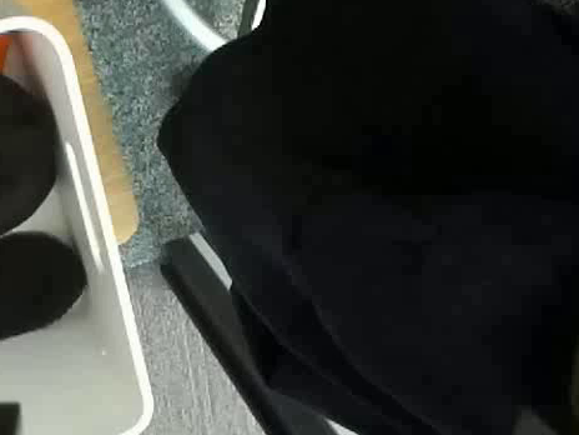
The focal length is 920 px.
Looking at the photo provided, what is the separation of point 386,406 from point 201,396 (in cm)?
136.9

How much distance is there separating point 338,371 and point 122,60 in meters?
1.027

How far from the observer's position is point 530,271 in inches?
12.60

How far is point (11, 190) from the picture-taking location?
0.585m

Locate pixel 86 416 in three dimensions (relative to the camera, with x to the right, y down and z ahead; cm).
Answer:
(-13.8, 13.7, 61.2)

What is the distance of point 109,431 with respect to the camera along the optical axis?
0.595 m

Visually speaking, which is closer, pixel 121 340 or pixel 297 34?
pixel 297 34

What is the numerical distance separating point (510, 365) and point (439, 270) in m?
0.039

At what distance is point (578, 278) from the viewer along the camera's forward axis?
0.313 m

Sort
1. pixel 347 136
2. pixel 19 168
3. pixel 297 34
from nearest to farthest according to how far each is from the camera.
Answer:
pixel 347 136, pixel 297 34, pixel 19 168

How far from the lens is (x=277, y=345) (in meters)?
0.539

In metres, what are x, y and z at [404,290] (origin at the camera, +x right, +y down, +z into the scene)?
(0.040, 0.027, 0.346)

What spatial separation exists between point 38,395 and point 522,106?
1.358 feet

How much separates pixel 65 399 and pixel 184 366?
108.9 cm

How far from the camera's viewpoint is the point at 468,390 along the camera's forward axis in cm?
33.6

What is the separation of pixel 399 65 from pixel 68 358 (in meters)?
0.365

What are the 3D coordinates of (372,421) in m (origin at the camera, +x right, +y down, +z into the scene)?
(0.040, 0.100, 0.458)

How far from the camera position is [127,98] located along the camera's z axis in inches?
55.74

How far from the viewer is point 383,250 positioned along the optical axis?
35.2 centimetres

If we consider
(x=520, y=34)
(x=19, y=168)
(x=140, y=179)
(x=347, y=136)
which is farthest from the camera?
(x=140, y=179)

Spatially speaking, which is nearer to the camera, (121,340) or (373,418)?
(373,418)

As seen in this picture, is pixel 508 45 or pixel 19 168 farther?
pixel 19 168

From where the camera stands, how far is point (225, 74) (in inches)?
20.09
